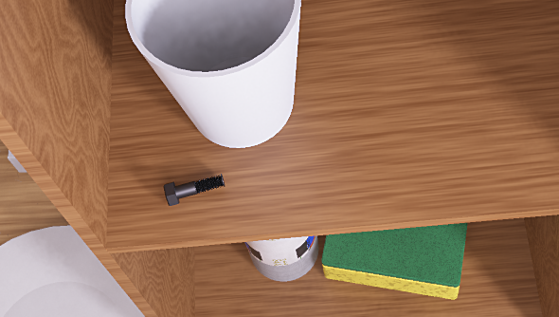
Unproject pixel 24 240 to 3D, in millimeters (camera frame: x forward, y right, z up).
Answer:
(833, -229, -73)

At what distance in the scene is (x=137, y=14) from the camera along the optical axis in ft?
1.58

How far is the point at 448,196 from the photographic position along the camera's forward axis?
0.52 meters

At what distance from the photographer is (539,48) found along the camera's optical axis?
1.823 ft

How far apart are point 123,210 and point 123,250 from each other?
0.91 inches

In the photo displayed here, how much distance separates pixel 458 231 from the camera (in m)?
0.77

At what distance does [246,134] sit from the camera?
1.733 feet

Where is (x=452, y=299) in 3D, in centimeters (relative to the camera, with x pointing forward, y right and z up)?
(77.9, 14.2, -11.5)

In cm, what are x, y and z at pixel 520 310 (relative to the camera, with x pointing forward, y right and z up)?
(77.2, 19.5, -12.3)

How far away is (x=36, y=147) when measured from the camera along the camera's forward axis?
1.393 feet

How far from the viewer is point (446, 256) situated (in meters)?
0.76

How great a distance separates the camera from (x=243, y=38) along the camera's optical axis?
0.56 meters

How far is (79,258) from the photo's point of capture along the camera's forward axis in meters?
0.83
